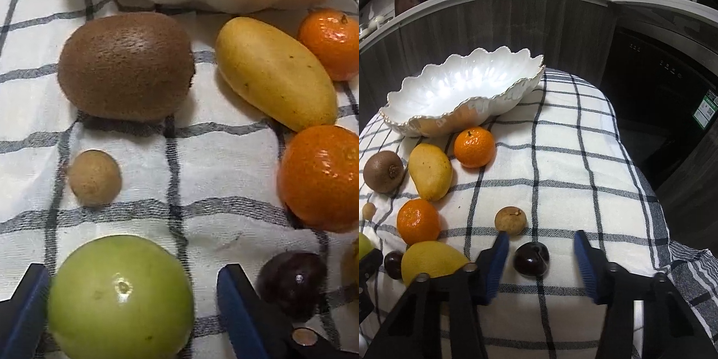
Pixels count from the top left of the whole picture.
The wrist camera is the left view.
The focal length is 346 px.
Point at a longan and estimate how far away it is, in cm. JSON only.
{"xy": [95, 177], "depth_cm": 14.0}
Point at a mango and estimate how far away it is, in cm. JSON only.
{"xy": [276, 75], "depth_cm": 15.0}
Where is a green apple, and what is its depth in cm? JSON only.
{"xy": [120, 308], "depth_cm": 9.0}
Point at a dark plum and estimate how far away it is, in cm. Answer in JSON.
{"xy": [291, 285], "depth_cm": 11.1}
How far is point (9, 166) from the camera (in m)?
0.162
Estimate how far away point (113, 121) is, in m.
0.169
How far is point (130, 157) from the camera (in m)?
0.159
